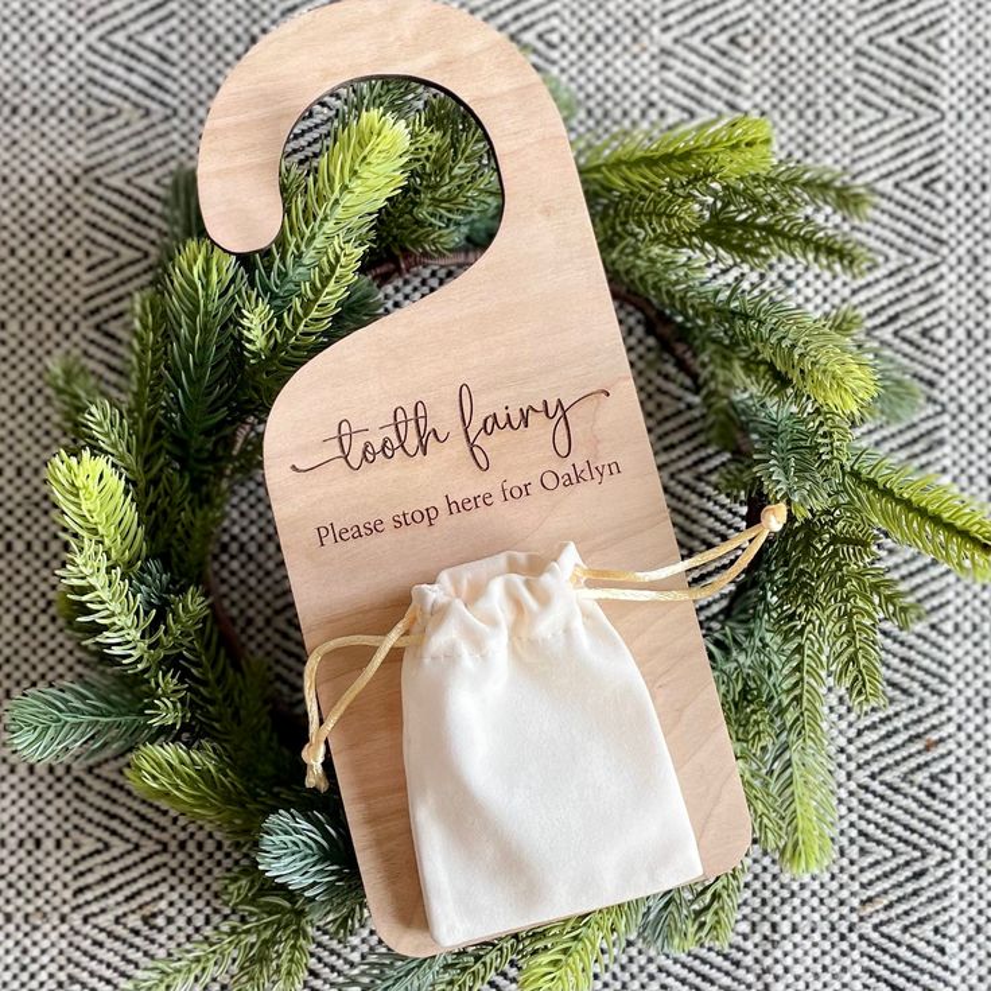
(1) will need to grip the white drawstring pouch, how wide is it
(Unit: mm) Format: JSON
Solution: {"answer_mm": 66}
(2) Compute the real length of the white drawstring pouch. (Unit: mm) Format: JSON
Solution: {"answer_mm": 95}
